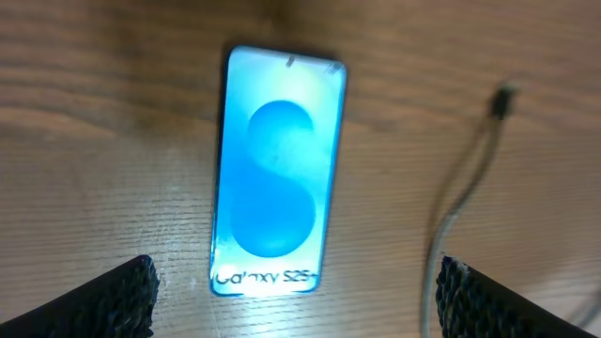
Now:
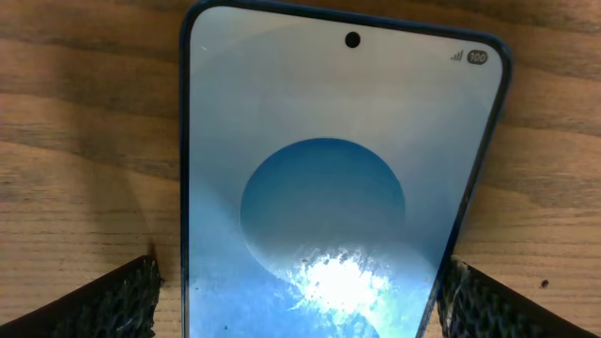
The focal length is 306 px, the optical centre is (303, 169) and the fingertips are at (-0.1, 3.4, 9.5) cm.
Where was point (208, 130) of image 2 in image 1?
[234, 98]
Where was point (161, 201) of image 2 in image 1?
[209, 134]
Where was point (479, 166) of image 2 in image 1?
[341, 114]
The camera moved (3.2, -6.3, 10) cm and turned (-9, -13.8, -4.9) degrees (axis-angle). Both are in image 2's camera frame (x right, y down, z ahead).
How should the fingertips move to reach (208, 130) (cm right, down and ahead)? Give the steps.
In image 1: (234, 98)
Lens distortion: small
Without the rotation = (234, 98) rotated by (9, 13.8, 4.9) degrees = (316, 44)
Disparity in x = 316 - 208 = 108 px
Pixels from centre = 316 - 303 = 13 px
Depth = (focal length * move right - pixels from centre * move ahead) / disparity = (306 * 3.2 - 13 * 10) / 108 = (979.2 - 130) / 108 = 849.2 / 108 = 7.9 cm
Right of the camera = (x - centre x) * depth / focal length = (208 - 303) * 7.9 / 306 = -2.5 cm
Down from the camera = (y - centre y) * depth / focal length = (130 - 169) * 7.9 / 306 = -1.0 cm
Offset = (right, down, depth) - fingertips = (-2.5, -1.0, 7.9) - (-0.1, 3.4, 9.5) = (-2.4, -4.4, -1.6) cm
Would the fingertips close on that exact spot? no
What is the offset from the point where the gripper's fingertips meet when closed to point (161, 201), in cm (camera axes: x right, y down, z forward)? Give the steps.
In image 1: (209, 134)
Lens distortion: small
Without the rotation = (209, 134) rotated by (9, 13.8, 4.9) degrees = (289, 82)
Disparity in x = 289 - 161 = 128 px
Pixels from centre = 289 - 303 = -14 px
Depth = (focal length * move right - pixels from centre * move ahead) / disparity = (306 * 3.2 - (-14) * 10) / 128 = (979.2 - (-140)) / 128 = 1119.2 / 128 = 8.7 cm
Right of the camera = (x - centre x) * depth / focal length = (161 - 303) * 8.7 / 306 = -4.0 cm
Down from the camera = (y - centre y) * depth / focal length = (201 - 169) * 8.7 / 306 = 0.9 cm
Offset = (right, down, depth) - fingertips = (-4.0, 0.9, 8.7) - (-0.1, 3.4, 9.5) = (-3.9, -2.5, -0.8) cm
Would the fingertips close on that exact spot? no
